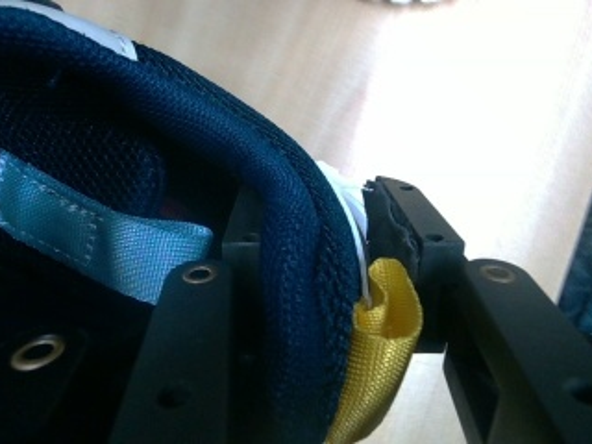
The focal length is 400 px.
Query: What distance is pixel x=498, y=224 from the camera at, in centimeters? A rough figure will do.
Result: roughly 19 centimeters
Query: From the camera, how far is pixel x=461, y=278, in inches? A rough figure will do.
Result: roughly 3 inches
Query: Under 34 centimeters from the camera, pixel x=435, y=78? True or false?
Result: true
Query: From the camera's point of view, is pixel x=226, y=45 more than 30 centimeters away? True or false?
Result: false
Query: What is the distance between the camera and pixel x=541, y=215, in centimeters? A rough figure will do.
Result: roughly 19 centimeters
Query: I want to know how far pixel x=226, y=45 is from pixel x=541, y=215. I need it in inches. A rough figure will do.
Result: roughly 7 inches
